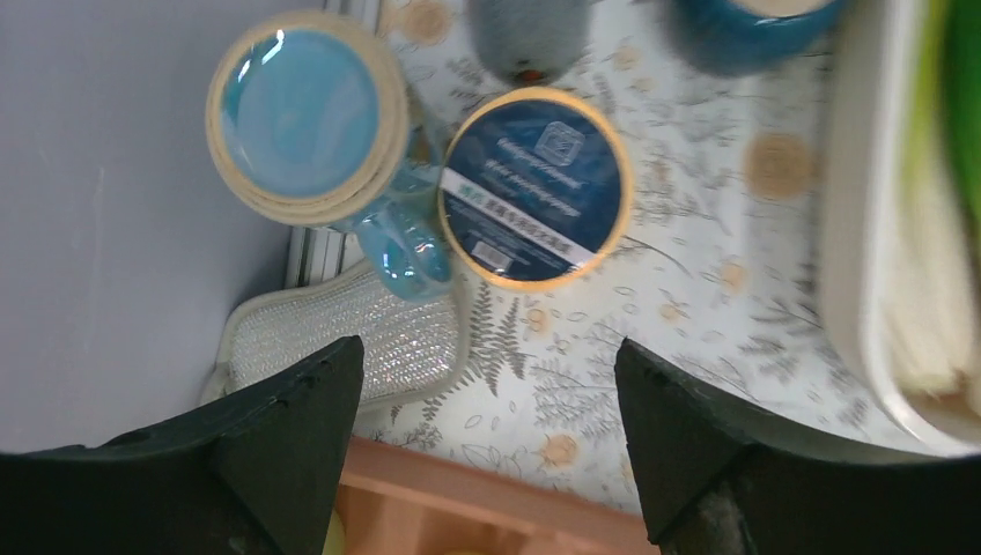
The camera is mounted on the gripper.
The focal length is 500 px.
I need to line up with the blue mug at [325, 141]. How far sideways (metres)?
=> Estimate: 0.062 meters left.
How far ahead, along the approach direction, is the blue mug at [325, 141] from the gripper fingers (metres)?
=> 0.081 meters ahead.
